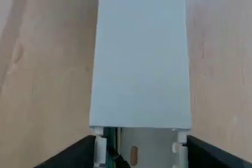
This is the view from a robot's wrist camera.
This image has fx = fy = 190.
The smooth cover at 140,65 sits 4.3 centimeters from the gripper's fingertips.
